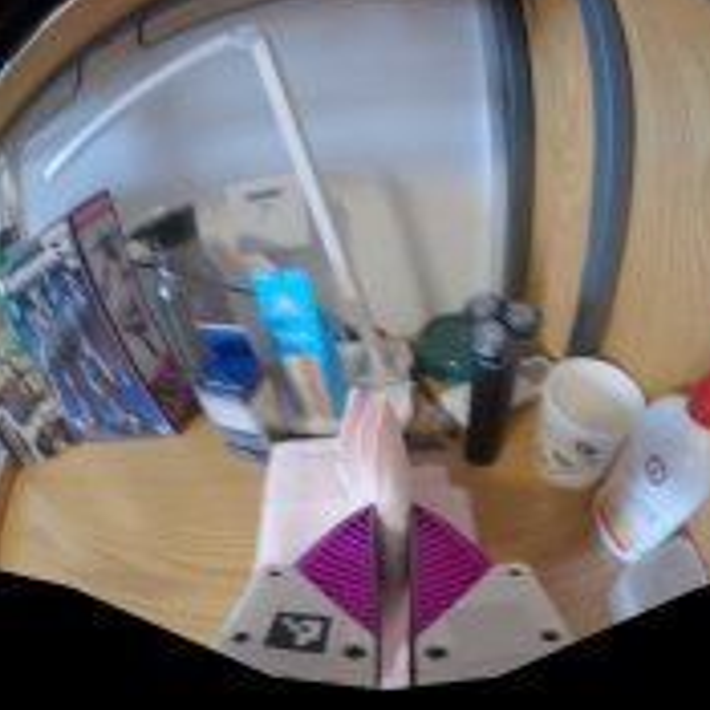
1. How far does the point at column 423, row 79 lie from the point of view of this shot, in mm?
Approx. 330mm.
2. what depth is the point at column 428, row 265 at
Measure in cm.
Approx. 48.1cm.
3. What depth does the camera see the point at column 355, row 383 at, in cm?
Approx. 37.5cm.
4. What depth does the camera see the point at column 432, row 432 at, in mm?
Approx. 360mm.
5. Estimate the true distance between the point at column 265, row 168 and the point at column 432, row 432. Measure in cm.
Approx. 37.1cm.
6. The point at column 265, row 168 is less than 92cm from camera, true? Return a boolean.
True
